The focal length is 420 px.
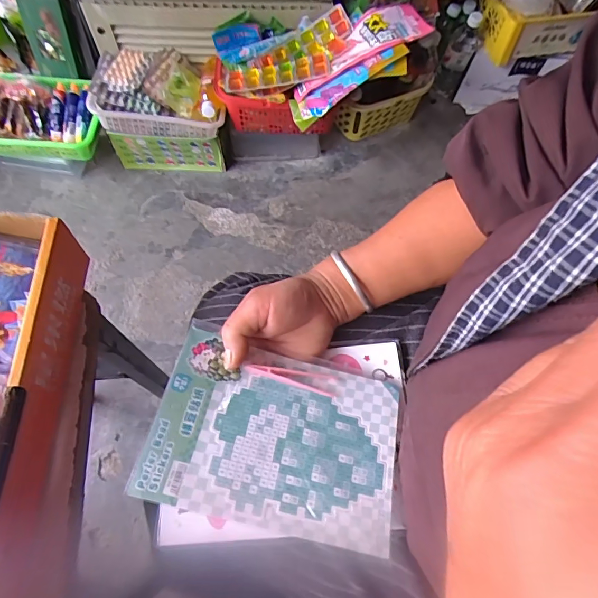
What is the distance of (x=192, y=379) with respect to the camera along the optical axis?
0.32m

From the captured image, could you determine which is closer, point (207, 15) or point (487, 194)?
point (487, 194)

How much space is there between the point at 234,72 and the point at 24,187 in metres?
0.53

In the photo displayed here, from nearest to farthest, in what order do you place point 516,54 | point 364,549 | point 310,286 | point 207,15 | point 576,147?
point 576,147
point 364,549
point 310,286
point 207,15
point 516,54

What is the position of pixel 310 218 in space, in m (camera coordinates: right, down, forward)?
(0.026, -0.185, 0.968)

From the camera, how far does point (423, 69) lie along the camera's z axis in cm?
91.2

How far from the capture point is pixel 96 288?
86.4cm

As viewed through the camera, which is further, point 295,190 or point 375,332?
point 295,190

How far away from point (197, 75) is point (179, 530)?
0.91m

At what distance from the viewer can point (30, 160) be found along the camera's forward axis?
0.93 metres

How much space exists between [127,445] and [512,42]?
3.711 feet

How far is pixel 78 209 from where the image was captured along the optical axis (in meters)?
0.94

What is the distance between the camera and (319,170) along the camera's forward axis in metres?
1.01

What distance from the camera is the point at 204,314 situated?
402mm

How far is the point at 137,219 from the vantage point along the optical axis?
3.096 ft

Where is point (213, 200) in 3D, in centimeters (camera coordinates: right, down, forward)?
(-19.5, -22.4, 96.1)

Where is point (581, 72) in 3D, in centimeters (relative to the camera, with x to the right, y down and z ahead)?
(16.6, -13.3, 24.8)

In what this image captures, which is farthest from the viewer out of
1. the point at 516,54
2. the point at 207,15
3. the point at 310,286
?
the point at 516,54

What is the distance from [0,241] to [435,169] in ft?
2.99

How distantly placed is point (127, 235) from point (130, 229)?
0.02 meters

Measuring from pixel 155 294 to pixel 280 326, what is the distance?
0.61 meters

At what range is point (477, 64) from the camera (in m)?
1.01

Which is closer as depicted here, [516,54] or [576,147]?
[576,147]
